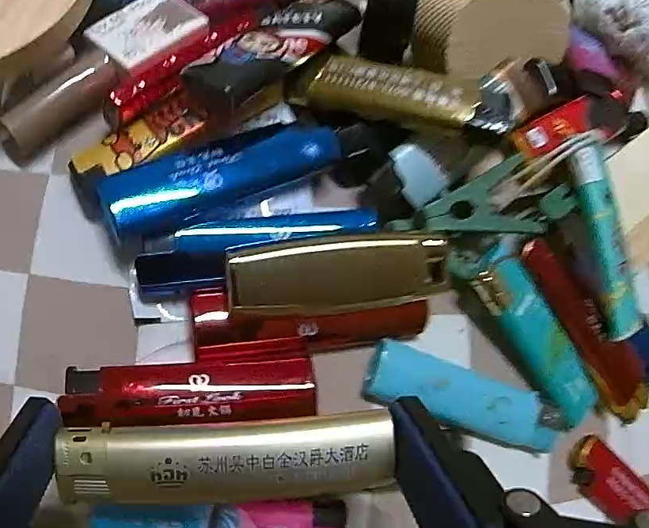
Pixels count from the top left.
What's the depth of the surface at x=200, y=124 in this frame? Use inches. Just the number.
6.0
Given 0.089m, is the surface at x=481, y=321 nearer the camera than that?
Nope
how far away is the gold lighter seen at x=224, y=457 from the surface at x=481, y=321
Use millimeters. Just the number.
113
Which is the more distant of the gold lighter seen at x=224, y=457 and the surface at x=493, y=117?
surface at x=493, y=117
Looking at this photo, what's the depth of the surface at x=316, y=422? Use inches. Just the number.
4.3
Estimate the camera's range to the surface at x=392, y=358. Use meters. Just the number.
0.153
